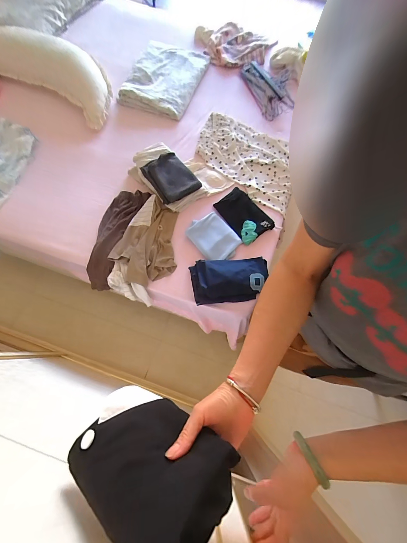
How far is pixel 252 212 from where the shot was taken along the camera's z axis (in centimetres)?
99.7

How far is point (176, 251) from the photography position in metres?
0.943

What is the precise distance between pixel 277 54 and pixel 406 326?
1.739m

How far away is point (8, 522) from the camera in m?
0.237

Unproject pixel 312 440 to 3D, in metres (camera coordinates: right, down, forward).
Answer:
(0.157, 0.243, 0.328)

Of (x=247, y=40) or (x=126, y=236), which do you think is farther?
(x=247, y=40)

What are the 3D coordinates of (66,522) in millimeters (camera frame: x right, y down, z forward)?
(-157, 288, 258)

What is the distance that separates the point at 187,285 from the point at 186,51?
133.7 centimetres

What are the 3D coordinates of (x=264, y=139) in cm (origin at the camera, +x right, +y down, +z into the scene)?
(31.2, -67.2, 117.3)

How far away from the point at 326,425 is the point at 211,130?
1.625m

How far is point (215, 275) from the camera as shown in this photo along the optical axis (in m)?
0.851

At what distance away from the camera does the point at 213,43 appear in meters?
1.343

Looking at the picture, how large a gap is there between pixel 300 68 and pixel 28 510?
193.9 cm

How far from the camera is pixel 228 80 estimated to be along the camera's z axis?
129.7 cm

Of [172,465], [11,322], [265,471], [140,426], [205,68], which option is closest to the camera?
[172,465]

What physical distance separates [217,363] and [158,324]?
469 millimetres

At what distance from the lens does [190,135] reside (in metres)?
1.165

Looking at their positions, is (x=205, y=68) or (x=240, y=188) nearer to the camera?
(x=240, y=188)

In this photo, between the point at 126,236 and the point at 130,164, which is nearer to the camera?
the point at 126,236

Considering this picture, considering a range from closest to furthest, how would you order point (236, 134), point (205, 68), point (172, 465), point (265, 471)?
point (172, 465) → point (265, 471) → point (236, 134) → point (205, 68)

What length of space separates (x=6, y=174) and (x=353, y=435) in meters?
1.402

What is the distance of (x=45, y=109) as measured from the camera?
3.563 ft

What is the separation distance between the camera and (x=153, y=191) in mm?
979
